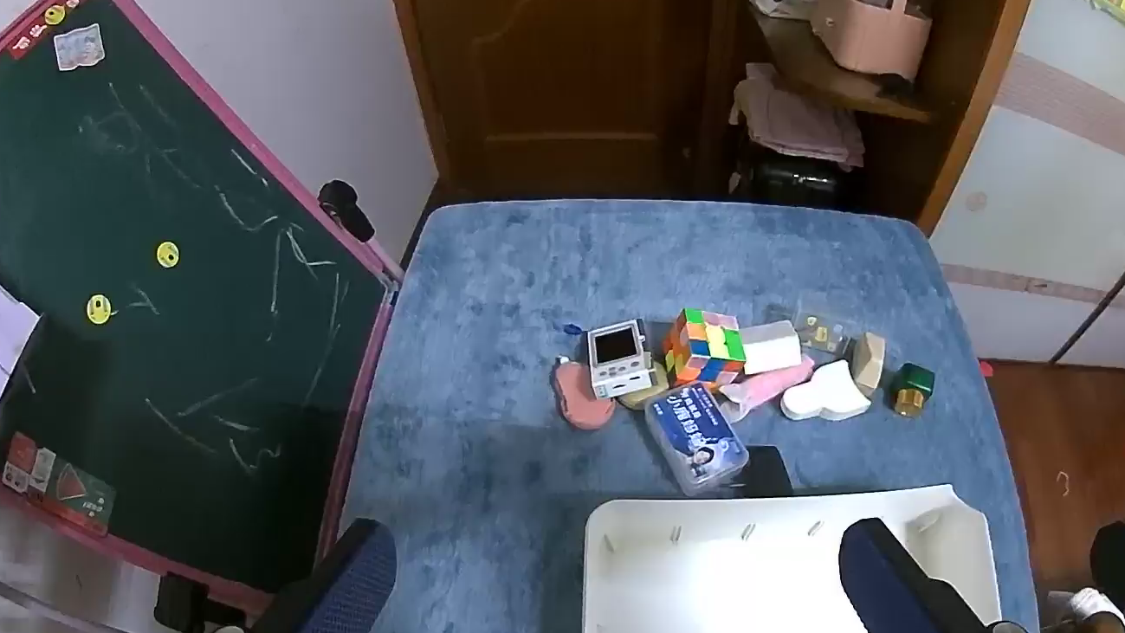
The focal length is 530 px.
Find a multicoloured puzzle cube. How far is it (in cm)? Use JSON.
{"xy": [704, 349], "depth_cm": 43.5}
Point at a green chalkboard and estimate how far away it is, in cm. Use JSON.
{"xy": [213, 391], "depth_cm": 43.3}
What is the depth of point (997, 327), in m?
1.117
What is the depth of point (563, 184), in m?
1.614
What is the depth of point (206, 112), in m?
0.419
